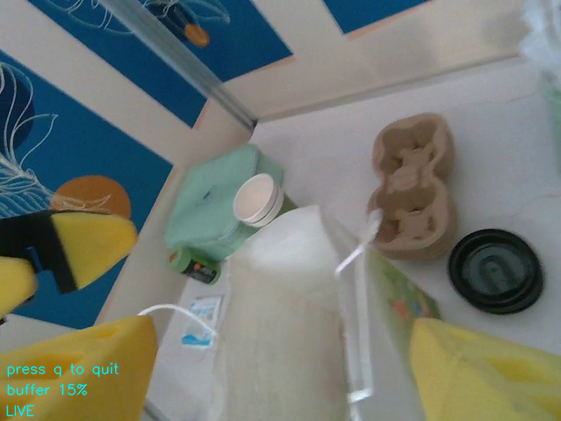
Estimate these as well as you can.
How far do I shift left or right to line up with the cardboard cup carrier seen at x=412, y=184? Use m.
right: 0.172
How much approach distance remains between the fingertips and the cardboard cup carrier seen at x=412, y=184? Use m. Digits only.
0.354
